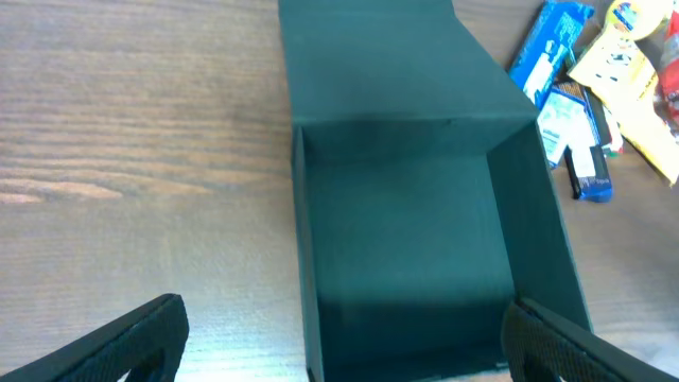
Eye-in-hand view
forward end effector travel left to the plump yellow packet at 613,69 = 31.3 cm
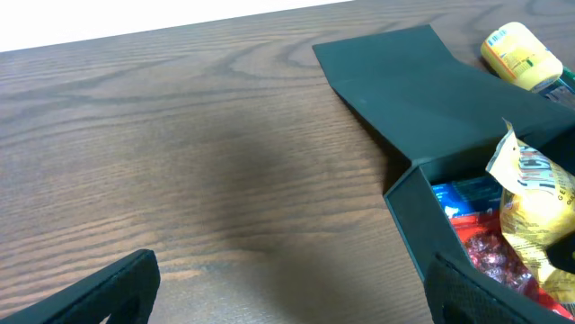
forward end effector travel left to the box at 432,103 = 26.0 cm
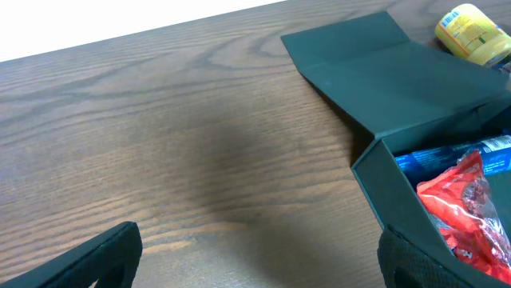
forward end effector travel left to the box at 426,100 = 20.8 cm
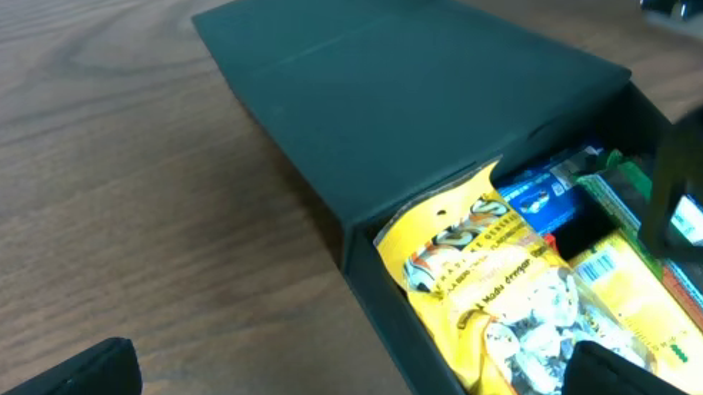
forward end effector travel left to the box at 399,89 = 23.1 cm
